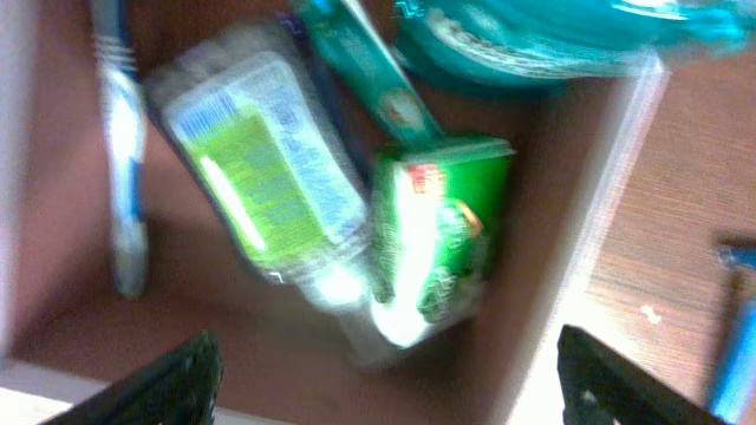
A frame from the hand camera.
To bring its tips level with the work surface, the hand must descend 12.2 centimeters.
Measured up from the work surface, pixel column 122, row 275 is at 1.9 centimeters.
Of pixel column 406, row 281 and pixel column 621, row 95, pixel column 406, row 281 is lower.
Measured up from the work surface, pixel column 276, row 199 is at 4.4 centimeters.
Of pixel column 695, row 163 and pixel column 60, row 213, pixel column 695, row 163 is lower.
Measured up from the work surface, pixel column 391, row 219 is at 5.7 centimeters.
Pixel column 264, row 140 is 4.4 centimeters above the work surface.
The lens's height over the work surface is 20.8 centimeters.
